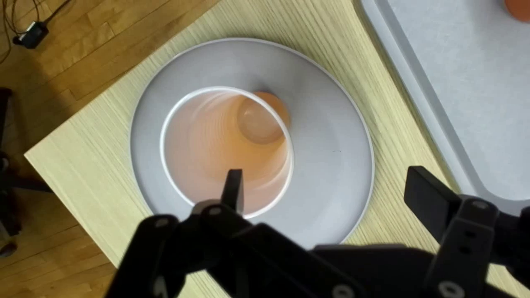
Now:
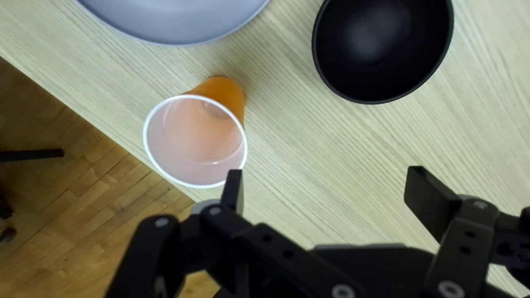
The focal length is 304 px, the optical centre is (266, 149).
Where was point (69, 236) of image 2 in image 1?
[63, 267]
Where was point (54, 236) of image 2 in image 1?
[50, 262]
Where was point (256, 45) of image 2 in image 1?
hidden
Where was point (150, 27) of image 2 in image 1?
hidden
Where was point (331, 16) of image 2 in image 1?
hidden
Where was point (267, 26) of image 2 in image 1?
hidden
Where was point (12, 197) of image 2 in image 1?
[25, 217]
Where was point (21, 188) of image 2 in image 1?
[36, 212]
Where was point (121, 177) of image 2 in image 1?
hidden
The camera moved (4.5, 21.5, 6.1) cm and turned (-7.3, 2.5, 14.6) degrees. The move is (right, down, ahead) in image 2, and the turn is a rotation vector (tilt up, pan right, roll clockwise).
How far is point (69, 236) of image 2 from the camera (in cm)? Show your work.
Match in image 1: (63, 267)
Lens distortion: small
With the camera's turn undone = (63, 267) rotated by (7.3, -2.5, -14.6) degrees = (85, 274)
Parallax in y = 274 − 236 = 38 px
Pixels from centre = 274 − 149 = 125 px
Depth = (focal length × move down − pixels from centre × move ahead) ÷ parallax = (304 × 21.5 − 125 × 6.1) ÷ 38 = (6536 − 762.5) ÷ 38 = 5773.5 ÷ 38 = 151.9 cm
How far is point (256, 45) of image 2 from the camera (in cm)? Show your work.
Match in image 1: hidden, so can't triangulate
Depth ≈ 33.4 cm
